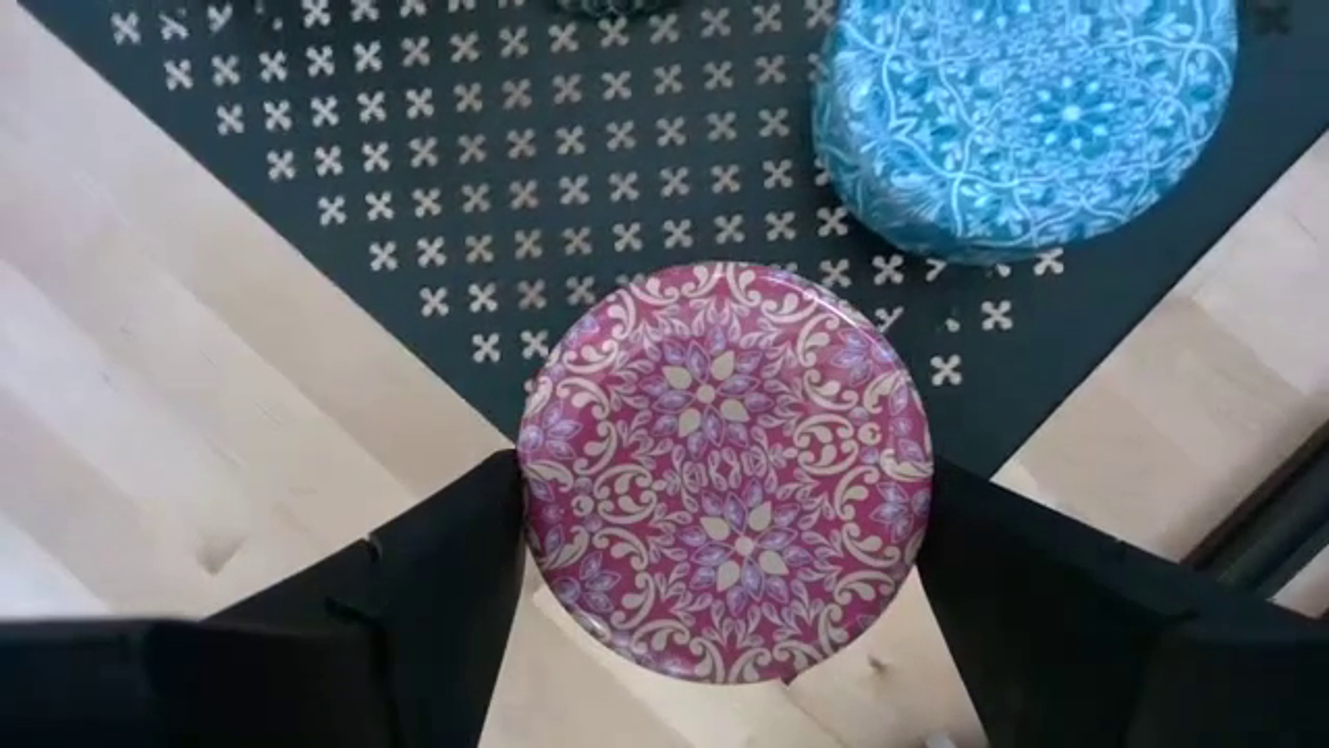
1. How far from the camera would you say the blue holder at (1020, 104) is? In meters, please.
0.11 m
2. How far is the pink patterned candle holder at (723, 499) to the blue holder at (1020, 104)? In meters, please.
0.08 m
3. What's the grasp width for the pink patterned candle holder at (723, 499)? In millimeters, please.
60 mm
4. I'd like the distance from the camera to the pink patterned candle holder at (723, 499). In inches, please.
4 in
